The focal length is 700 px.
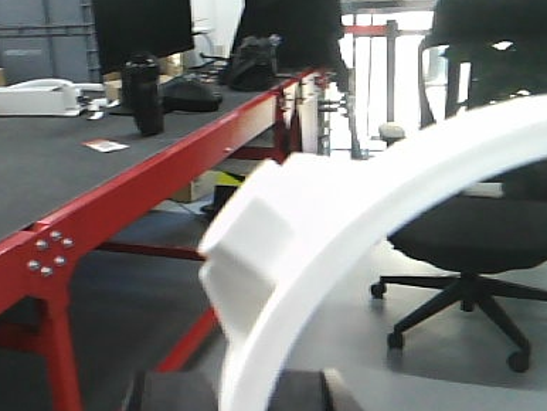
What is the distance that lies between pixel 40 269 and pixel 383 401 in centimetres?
113.7

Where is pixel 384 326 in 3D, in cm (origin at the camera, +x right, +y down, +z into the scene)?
(37.2, 40.7, 235.5)

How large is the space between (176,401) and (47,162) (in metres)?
1.584

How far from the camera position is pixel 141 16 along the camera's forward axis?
1977 mm

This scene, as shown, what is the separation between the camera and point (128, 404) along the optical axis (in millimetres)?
103

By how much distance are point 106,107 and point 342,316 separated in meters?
1.060

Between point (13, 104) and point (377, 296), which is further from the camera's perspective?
point (377, 296)

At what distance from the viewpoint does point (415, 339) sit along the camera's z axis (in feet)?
7.446

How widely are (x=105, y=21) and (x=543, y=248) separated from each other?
1320 mm

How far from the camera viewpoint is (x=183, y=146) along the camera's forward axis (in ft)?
5.642

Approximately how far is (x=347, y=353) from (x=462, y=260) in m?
0.475

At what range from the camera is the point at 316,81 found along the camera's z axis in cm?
273.8

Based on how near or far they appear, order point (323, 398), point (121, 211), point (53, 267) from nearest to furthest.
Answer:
point (323, 398)
point (53, 267)
point (121, 211)

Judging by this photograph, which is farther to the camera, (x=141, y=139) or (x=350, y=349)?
(x=350, y=349)

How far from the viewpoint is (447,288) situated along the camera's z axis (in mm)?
2274

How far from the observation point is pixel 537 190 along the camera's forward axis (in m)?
2.334

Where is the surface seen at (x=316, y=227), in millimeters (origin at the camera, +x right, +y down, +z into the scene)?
(6, 3, 93)

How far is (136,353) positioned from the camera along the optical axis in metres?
2.231

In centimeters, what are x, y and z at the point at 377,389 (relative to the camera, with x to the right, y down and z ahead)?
(29.9, 52.9, 201.6)

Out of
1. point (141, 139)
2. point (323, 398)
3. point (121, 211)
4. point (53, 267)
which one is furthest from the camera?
point (141, 139)

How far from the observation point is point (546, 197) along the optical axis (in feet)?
7.602

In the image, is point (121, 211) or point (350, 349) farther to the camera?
point (350, 349)

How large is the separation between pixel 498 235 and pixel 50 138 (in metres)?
1.264
